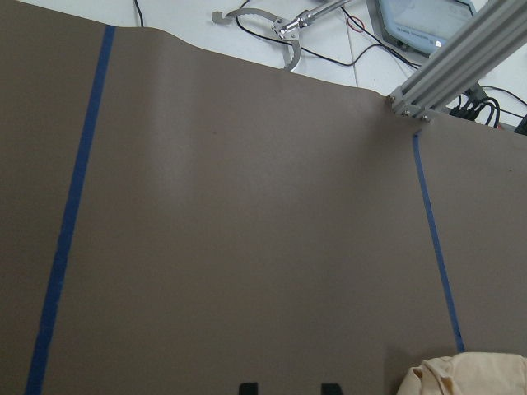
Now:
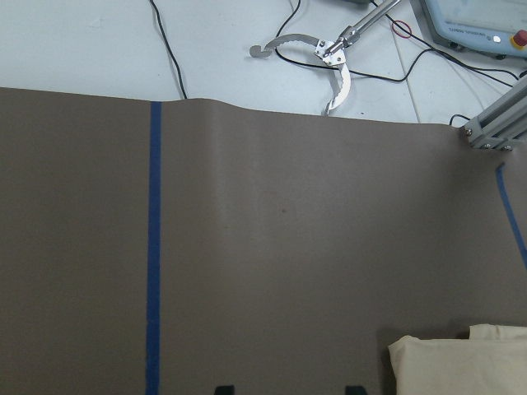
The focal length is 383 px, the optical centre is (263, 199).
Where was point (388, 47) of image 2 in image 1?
[341, 36]
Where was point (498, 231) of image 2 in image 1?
[407, 182]
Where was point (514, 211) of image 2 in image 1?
[424, 169]
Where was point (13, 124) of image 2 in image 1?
out of view
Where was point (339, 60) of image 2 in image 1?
[293, 37]
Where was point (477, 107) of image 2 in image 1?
hidden
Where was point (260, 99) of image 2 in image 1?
hidden
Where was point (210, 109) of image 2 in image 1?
[160, 39]
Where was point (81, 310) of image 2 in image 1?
out of view
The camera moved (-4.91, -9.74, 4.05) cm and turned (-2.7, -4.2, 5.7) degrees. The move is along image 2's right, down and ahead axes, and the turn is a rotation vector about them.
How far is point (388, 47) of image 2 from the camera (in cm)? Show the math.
In image 1: (341, 36)
Lens distortion: small
Without the rotation = (341, 36) rotated by (2.7, 4.2, -5.7) degrees = (354, 3)
Shift in y = 3 − 47 = -44 px
Pixels from centre = 3 − 199 = -196 px
Depth = (focal length × move down − pixels from centre × move ahead) / shift = (383 × (-9.74) − (-196) × 4.05) / (-44) = (-3730.42 − (-793.8)) / (-44) = -2936.62 / (-44) = 66.7 cm
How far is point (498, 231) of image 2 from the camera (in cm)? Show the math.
In image 1: (407, 182)
Lens distortion: small
Without the rotation = (407, 182) rotated by (2.7, 4.2, -5.7) degrees = (437, 147)
Shift in y = 147 − 231 = -84 px
Pixels from centre = 147 − 199 = -52 px
Depth = (focal length × move down − pixels from centre × move ahead) / shift = (383 × (-9.74) − (-52) × 4.05) / (-84) = (-3730.42 − (-210.6)) / (-84) = -3519.82 / (-84) = 41.9 cm
